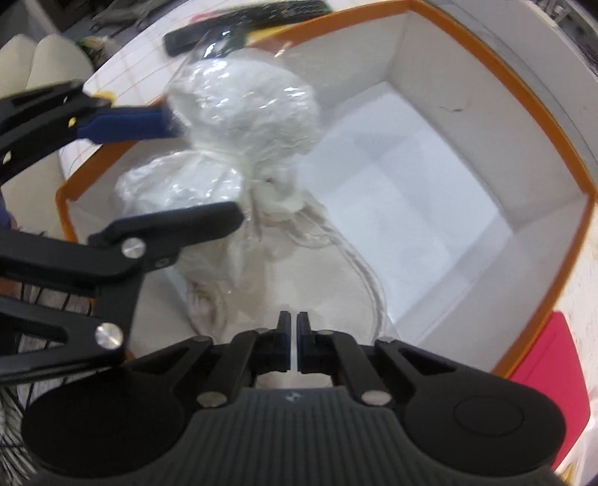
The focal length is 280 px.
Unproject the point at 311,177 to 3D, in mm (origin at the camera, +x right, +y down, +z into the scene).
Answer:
(14, -68, 250)

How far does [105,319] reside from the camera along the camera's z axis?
0.212ft

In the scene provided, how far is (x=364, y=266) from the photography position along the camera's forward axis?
0.752ft

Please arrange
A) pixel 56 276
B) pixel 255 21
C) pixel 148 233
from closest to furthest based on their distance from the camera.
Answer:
pixel 56 276
pixel 148 233
pixel 255 21

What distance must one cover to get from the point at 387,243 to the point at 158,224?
0.199 metres

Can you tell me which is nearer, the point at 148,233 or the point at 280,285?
the point at 148,233

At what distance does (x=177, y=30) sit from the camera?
0.273m

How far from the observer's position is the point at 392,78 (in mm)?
259

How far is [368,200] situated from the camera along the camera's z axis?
0.246 meters

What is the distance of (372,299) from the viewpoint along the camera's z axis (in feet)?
0.743

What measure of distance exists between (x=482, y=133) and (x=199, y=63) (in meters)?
0.249

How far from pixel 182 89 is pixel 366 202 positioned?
7.27 inches

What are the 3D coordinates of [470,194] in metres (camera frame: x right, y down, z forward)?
(0.180, -0.059, 0.245)

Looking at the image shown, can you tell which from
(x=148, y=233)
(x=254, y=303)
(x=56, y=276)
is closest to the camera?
(x=56, y=276)

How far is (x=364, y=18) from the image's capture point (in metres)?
0.164

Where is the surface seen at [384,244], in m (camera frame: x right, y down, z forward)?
(0.078, -0.006, 0.239)

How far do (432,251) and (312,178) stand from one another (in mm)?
130

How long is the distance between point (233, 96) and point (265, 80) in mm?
19

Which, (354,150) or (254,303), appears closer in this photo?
(254,303)

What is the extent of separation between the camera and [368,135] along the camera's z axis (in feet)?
0.851

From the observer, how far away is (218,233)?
0.108 metres

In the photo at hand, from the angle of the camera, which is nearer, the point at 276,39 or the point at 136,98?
the point at 276,39

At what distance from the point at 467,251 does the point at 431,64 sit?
0.613ft
